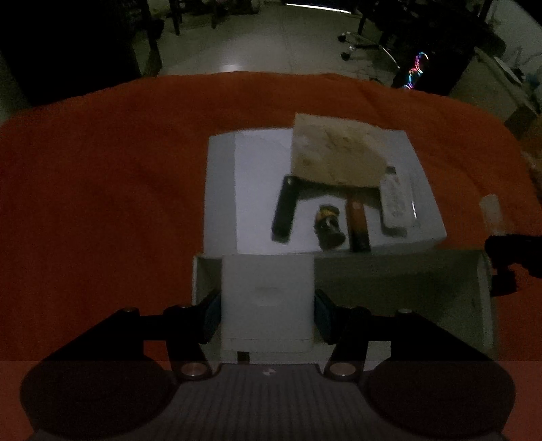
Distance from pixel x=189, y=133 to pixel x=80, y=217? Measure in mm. ~259 mm.
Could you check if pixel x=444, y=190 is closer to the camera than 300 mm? No.
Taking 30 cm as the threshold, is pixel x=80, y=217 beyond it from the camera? Yes.
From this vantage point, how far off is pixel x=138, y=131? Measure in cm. ~43.7 cm.
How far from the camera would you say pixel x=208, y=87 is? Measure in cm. ~49.5 cm.
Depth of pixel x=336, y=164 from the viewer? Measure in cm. ~35.8 cm.
